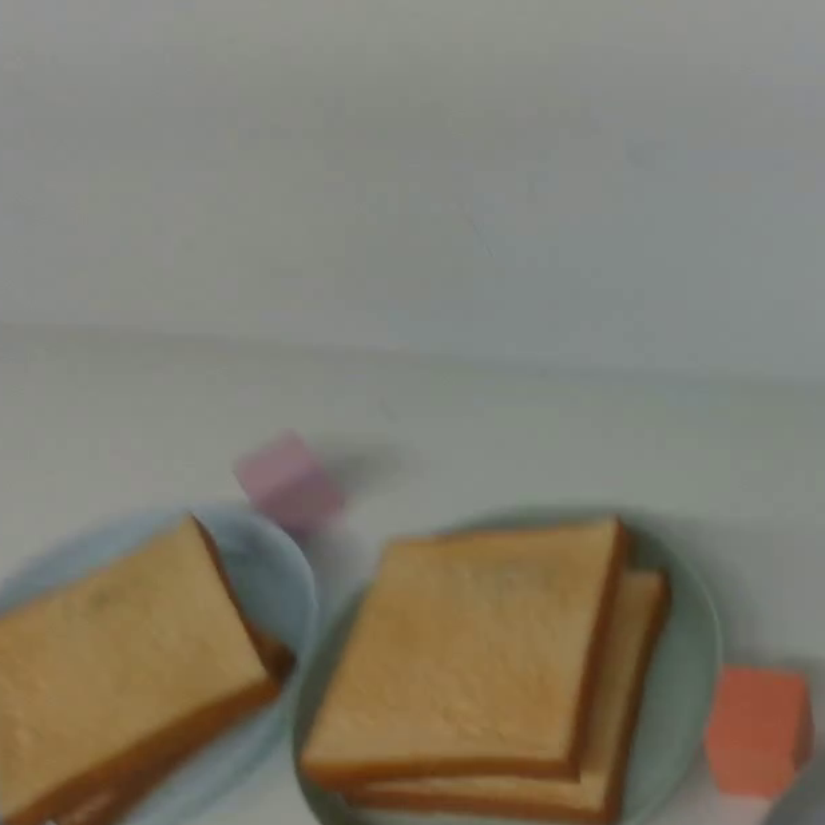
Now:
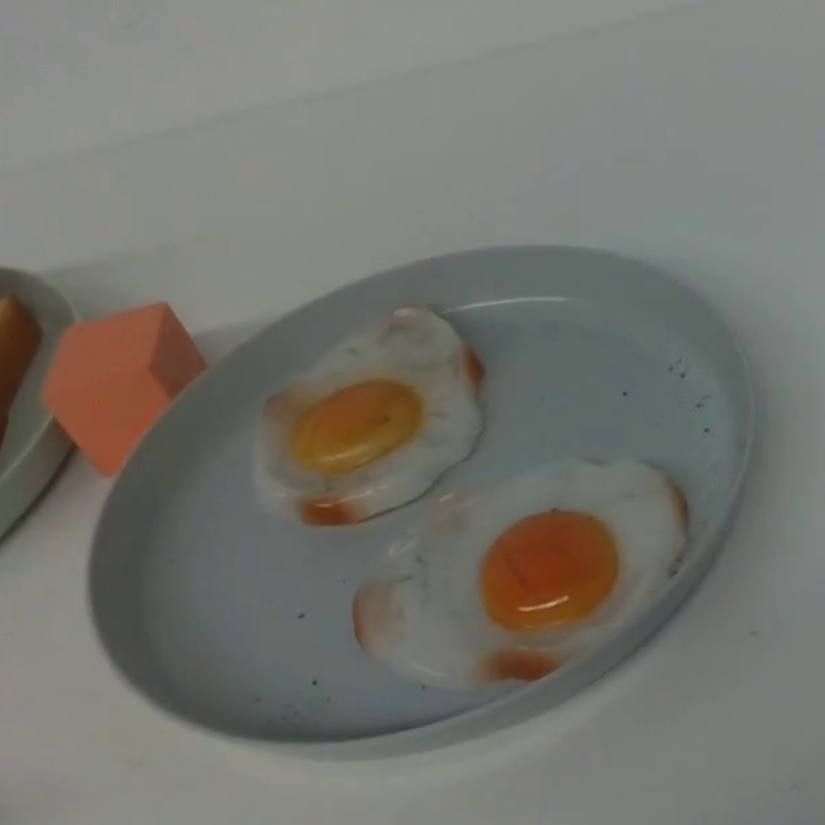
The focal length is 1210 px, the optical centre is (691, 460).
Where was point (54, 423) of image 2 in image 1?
[702, 751]
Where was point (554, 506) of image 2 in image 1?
out of view
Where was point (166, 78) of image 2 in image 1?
[796, 359]
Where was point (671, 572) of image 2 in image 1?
out of view
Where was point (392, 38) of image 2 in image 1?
out of view
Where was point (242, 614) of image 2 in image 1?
out of view
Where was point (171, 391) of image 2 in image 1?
[794, 760]
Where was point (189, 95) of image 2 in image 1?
[808, 374]
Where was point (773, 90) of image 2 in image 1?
out of view
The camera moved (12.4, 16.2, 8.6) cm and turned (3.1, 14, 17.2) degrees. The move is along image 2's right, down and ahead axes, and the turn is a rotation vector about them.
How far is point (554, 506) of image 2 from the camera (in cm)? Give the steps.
In image 1: out of view, so can't triangulate
Depth ≈ 32.1 cm
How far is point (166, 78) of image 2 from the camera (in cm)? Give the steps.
In image 1: (796, 359)
Lens distortion: small
Without the rotation = (796, 359) rotated by (-3.1, -14, -17.2) degrees = (478, 441)
Shift in y = 441 - 78 = 363 px
Pixels from centre = 441 - 460 = -19 px
Depth = (focal length · move down - pixels from centre · move ahead) / shift = (1210 · 16.2 - (-19) · 8.6) / 363 = (19602 - (-163.4)) / 363 = 19765.4 / 363 = 54.5 cm
